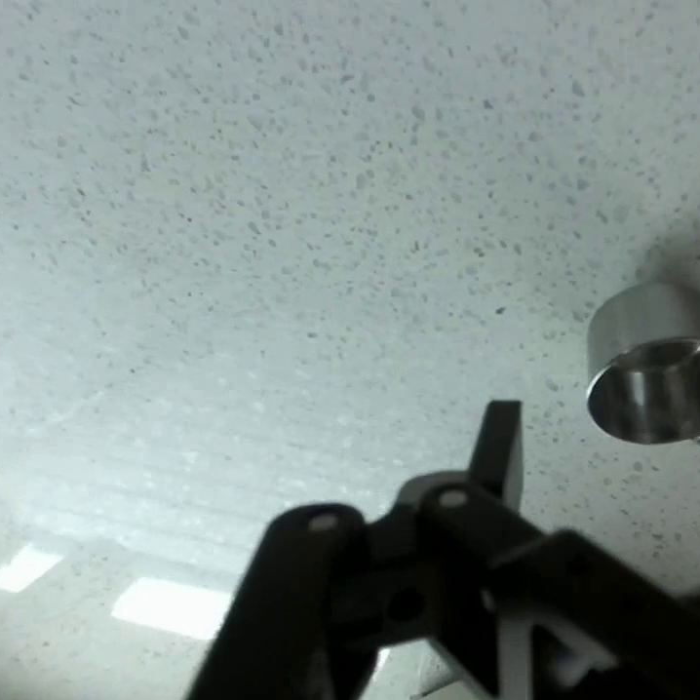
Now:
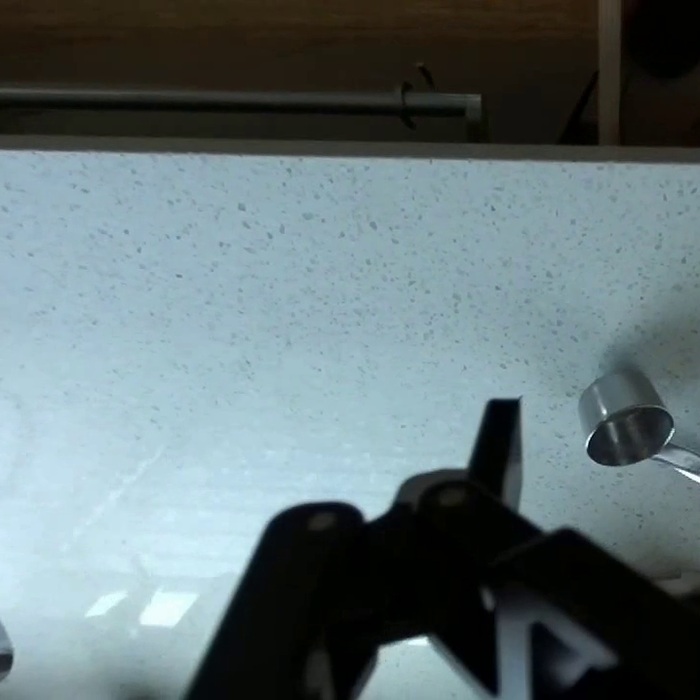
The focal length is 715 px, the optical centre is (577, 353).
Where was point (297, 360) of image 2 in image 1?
[158, 198]
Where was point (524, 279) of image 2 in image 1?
[534, 94]
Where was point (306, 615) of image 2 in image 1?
on the gripper
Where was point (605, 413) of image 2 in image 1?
[628, 344]
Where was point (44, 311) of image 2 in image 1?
out of view
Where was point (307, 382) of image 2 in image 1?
[171, 239]
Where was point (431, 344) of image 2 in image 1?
[368, 197]
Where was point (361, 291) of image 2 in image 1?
[265, 84]
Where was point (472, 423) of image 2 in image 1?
[418, 345]
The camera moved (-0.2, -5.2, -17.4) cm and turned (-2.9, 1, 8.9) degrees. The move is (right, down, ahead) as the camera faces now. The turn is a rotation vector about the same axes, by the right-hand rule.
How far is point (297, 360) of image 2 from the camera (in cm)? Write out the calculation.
Match in image 1: (158, 198)
Lens distortion: small
Without the rotation = (158, 198) rotated by (2.9, -1, -8.9) degrees = (114, 227)
Shift in x = 114 − 297 = -183 px
Pixels from centre = 114 − 577 = -463 px
Depth = (focal length × move right − pixels from centre × move ahead) ÷ shift = (715 × (-0.2) − (-463) × (-17.4)) ÷ (-183) = (-143 − 8056.2) ÷ (-183) = -8199.2 ÷ (-183) = 44.8 cm
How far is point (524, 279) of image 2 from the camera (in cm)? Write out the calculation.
Match in image 1: (534, 94)
Lens distortion: small
Without the rotation = (534, 94) rotated by (2.9, -1, -8.9) degrees = (477, 63)
Shift in y = 63 − 279 = -216 px
Pixels from centre = 63 − 353 = -290 px
Depth = (focal length × move down − pixels from centre × move ahead) ÷ shift = (715 × (-5.2) − (-290) × (-17.4)) ÷ (-216) = (-3718 − 5046) ÷ (-216) = -8764 ÷ (-216) = 40.6 cm
